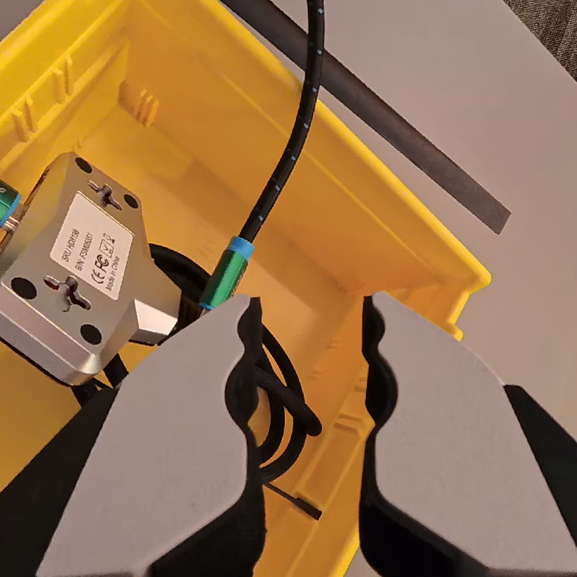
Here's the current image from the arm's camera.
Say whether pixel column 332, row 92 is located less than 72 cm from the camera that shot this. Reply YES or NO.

YES

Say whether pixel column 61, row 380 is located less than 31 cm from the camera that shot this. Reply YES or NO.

YES

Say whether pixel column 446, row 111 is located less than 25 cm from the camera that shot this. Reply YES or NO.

NO

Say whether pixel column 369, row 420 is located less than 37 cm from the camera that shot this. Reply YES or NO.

YES

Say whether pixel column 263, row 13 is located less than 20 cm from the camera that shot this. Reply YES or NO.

NO

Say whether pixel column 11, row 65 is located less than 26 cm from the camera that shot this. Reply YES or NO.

YES

